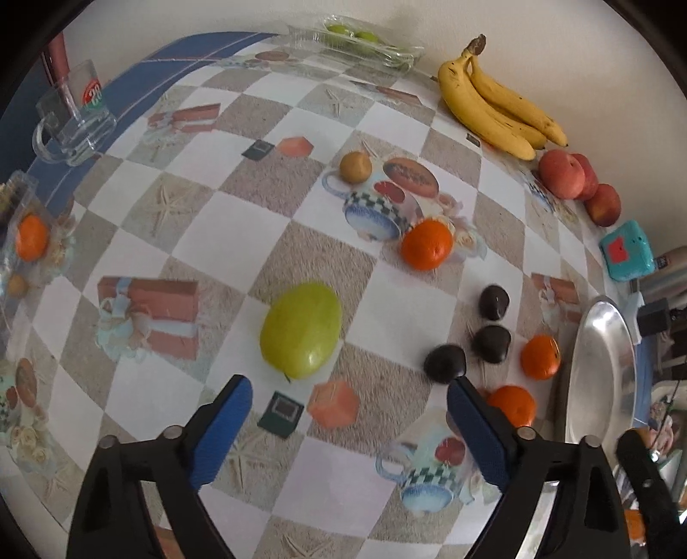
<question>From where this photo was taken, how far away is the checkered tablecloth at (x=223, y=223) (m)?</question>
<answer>Roughly 0.166 m.</answer>
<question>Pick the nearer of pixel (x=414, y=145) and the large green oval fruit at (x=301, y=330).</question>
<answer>That's the large green oval fruit at (x=301, y=330).</answer>
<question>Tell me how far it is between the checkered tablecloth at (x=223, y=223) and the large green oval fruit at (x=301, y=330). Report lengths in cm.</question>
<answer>roughly 10.5 cm</answer>
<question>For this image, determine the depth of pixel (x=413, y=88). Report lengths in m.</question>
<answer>Depth: 0.271 m.</answer>
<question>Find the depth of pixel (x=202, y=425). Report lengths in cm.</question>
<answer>Approximately 6.9 cm.</answer>
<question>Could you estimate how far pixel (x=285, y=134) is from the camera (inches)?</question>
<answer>It's about 7.8 in away.</answer>
